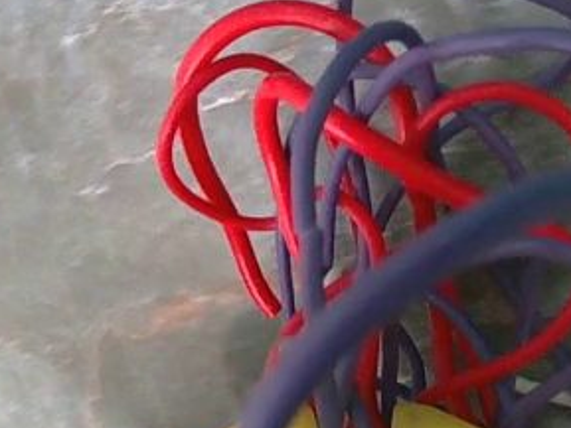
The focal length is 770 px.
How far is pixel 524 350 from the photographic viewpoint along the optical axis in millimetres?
90

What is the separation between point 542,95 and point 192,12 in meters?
0.065

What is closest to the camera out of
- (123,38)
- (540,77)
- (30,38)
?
(540,77)

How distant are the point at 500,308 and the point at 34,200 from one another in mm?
120

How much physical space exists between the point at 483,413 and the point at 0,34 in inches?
5.14

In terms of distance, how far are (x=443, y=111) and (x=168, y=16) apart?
6.3 centimetres

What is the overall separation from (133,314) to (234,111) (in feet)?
0.198

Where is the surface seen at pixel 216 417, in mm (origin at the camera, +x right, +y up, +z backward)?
(-13, -40, -157)

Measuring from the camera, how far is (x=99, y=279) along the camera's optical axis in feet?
0.567

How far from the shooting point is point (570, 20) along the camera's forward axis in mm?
83

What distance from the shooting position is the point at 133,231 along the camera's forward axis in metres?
0.158

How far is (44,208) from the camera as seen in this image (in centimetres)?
18.1

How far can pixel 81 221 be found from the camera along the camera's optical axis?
6.74 inches

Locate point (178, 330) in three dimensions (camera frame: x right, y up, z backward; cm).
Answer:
(-2.1, -2.3, -15.8)

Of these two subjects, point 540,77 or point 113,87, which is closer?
point 540,77

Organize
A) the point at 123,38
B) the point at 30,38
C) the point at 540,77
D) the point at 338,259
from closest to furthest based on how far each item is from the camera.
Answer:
the point at 540,77
the point at 338,259
the point at 123,38
the point at 30,38

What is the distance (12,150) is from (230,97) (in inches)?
3.09

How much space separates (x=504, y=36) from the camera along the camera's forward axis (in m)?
0.081

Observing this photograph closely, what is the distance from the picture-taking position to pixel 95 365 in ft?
0.610

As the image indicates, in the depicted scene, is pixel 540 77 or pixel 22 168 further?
pixel 22 168

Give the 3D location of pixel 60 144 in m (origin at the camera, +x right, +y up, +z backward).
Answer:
(-0.047, 0.015, -0.168)

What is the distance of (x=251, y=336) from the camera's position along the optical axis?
0.464 feet

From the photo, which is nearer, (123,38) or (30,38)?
(123,38)
